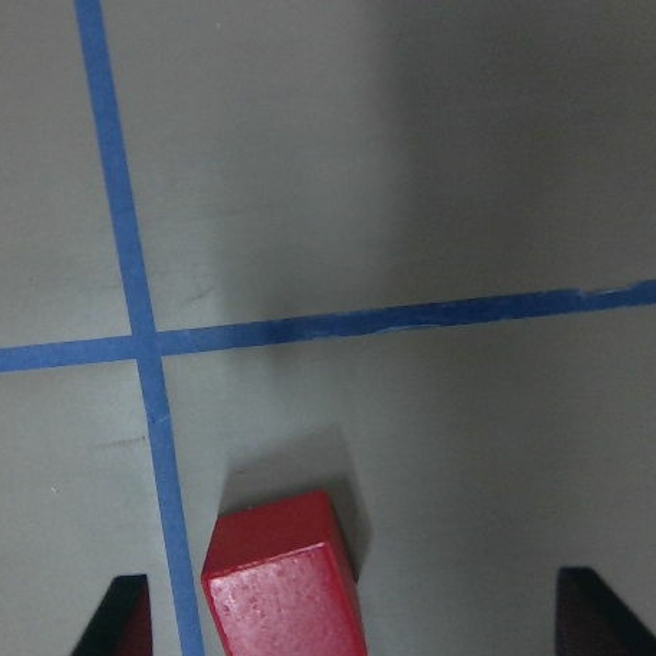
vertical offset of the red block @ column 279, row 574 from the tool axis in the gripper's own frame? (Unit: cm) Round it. Move 3 centimetres down.
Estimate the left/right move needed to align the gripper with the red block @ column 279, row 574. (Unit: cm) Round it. Probably 2 centimetres left.
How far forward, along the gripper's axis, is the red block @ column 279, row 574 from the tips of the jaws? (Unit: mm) 65 millimetres more.
